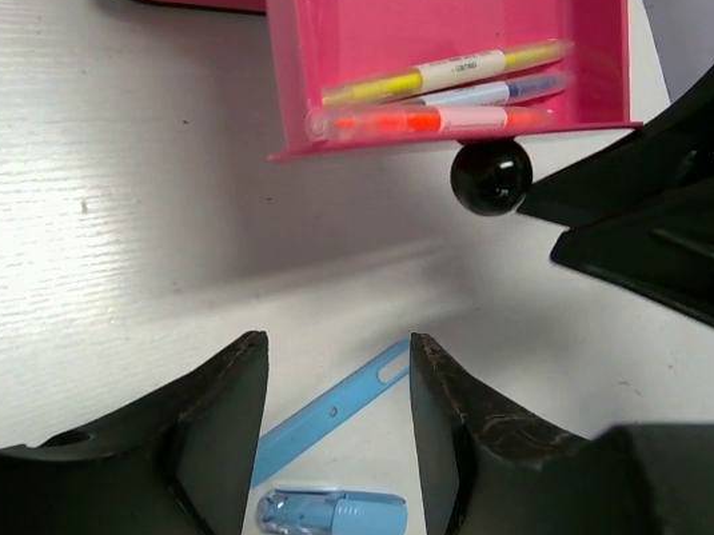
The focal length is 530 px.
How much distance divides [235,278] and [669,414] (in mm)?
432

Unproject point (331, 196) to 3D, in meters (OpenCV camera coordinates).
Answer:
(-0.015, -0.041, 0.306)

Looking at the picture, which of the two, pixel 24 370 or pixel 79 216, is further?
pixel 79 216

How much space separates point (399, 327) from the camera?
0.318 m

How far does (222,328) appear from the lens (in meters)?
0.256

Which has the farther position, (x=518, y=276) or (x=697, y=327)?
(x=697, y=327)

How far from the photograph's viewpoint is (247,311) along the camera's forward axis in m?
0.265

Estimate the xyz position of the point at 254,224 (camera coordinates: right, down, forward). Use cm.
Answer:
(-5.4, -2.2, 27.5)

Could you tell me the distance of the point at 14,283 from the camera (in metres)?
0.211

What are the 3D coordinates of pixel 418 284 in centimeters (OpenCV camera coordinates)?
(3.9, 1.1, 33.2)

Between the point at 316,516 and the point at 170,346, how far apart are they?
0.112 meters

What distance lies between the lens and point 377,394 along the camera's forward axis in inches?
11.42

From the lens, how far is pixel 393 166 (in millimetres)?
336

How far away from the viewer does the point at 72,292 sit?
222 mm

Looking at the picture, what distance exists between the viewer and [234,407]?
0.359 ft

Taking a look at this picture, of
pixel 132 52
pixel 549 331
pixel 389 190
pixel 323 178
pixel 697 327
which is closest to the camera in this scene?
pixel 132 52

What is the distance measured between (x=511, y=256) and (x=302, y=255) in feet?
0.575

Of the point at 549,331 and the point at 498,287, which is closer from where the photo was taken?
the point at 498,287

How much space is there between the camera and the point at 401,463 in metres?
0.302

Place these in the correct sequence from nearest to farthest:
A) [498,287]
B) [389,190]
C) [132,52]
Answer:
[132,52], [389,190], [498,287]

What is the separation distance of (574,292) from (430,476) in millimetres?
360

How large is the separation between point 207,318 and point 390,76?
142 mm

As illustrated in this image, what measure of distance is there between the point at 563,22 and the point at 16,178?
252 mm
